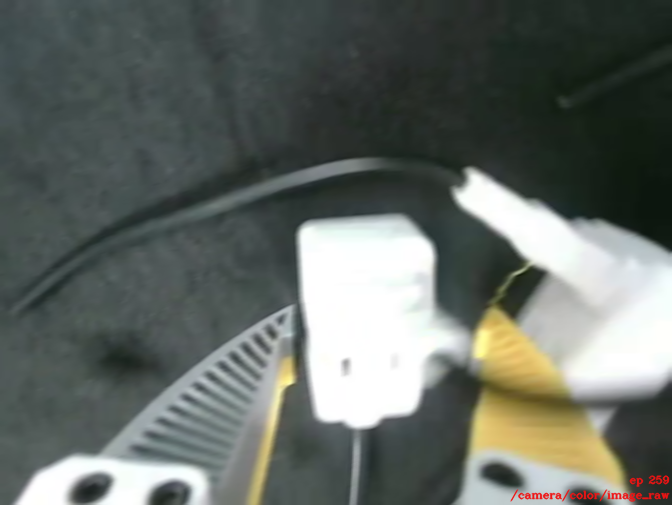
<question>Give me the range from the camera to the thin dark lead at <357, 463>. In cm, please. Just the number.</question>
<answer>15.2</answer>
